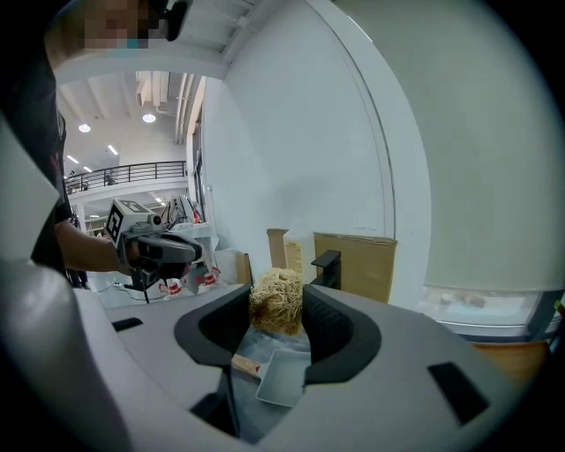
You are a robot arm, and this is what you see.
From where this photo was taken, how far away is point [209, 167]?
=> 167.7 centimeters
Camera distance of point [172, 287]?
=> 67.1 centimeters
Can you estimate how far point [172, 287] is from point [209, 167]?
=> 158.9 centimeters
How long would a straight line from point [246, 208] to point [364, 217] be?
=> 77.9 centimeters
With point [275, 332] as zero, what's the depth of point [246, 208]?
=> 86.6 centimeters
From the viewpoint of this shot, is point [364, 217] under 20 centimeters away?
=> no
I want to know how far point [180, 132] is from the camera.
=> 446.9 centimeters
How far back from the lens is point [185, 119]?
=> 386.6 centimeters
